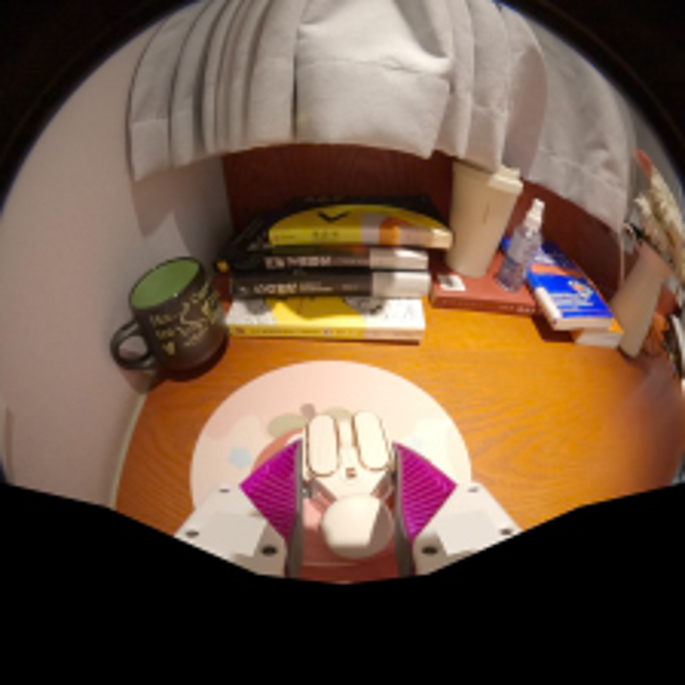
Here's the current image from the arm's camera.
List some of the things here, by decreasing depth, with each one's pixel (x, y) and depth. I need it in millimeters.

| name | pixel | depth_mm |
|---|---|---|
| book | [448, 288] | 309 |
| book | [399, 221] | 280 |
| book | [307, 282] | 273 |
| book | [307, 316] | 273 |
| book | [276, 258] | 269 |
| clear spray bottle | [524, 246] | 258 |
| beige cup | [481, 209] | 251 |
| round pink placemat | [267, 414] | 218 |
| black mug | [175, 307] | 187 |

